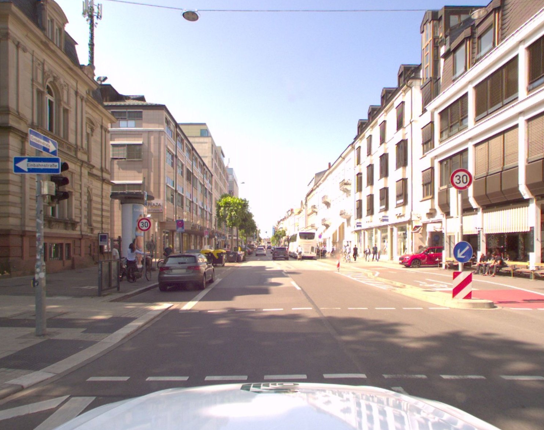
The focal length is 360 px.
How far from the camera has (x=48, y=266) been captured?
18.7 meters

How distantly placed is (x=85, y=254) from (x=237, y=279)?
38.1 ft

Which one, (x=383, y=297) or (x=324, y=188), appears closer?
(x=383, y=297)

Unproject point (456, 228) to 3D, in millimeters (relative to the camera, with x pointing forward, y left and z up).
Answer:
(23408, -11923, -923)

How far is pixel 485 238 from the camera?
24609 millimetres

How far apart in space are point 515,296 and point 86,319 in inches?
481

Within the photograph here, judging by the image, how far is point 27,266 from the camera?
16.7 metres

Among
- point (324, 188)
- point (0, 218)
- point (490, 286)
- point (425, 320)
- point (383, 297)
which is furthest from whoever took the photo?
point (324, 188)

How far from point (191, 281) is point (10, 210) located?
9.83 metres

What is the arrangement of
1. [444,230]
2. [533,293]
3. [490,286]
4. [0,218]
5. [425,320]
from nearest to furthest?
[425,320]
[533,293]
[490,286]
[0,218]
[444,230]

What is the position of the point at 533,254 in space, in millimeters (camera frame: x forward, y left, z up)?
(16717, -12072, -1839)

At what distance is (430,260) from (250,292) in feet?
60.9

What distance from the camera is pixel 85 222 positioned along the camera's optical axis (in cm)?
2291

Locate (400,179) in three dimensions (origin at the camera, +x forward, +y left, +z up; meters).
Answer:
(31.23, -10.98, 2.96)

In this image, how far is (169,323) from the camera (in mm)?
7319

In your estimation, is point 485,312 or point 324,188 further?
point 324,188

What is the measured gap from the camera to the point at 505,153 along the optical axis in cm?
1856

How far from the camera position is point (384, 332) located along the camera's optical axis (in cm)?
629

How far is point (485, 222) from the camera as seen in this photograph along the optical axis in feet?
67.2

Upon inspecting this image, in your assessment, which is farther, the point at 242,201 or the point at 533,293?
the point at 242,201

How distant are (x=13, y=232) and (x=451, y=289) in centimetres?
1782

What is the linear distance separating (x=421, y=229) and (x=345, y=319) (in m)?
23.4

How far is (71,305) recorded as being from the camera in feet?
30.2
